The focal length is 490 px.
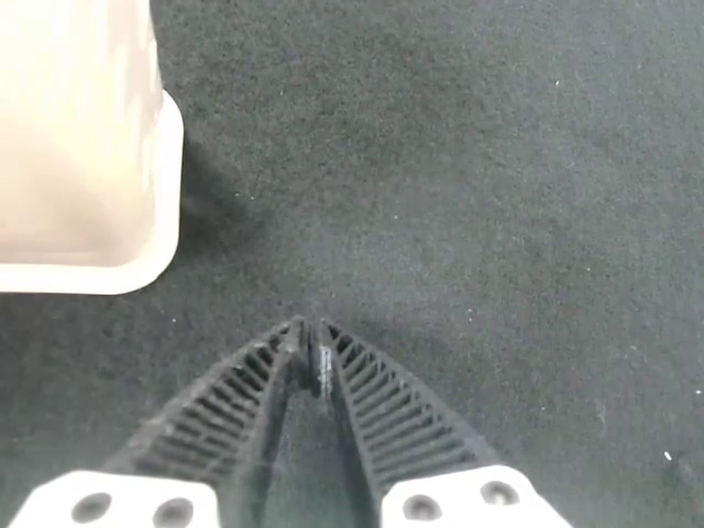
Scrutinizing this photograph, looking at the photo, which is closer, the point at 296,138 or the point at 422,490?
the point at 422,490

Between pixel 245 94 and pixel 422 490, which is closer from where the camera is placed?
pixel 422 490

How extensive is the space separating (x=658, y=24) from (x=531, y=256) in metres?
0.165

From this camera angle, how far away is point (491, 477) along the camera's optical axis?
3.19 inches

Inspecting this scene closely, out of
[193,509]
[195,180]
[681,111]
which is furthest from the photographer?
[681,111]

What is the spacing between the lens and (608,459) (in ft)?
0.626

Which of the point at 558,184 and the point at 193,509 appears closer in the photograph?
the point at 193,509

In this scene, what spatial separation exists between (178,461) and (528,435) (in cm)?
13.9

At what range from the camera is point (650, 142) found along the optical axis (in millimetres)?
240

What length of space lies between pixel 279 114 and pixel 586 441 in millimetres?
172

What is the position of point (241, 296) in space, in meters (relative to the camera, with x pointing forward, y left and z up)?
(0.168, 0.042, -0.011)

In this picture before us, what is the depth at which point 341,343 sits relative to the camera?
4.91 inches

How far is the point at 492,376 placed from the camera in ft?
0.611

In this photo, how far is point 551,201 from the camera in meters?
0.215

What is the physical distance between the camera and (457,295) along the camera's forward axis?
191 millimetres

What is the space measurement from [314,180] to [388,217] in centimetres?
3.2

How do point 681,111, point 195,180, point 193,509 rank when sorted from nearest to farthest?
point 193,509 < point 195,180 < point 681,111

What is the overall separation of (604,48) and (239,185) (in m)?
0.196

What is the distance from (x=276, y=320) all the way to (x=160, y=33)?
0.118m

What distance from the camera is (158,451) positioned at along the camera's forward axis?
3.38 inches

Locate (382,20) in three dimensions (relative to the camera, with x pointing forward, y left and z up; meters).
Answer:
(0.217, -0.008, 0.106)

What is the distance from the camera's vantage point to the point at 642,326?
0.212 m

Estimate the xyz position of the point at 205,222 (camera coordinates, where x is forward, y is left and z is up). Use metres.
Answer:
(0.172, 0.055, 0.014)
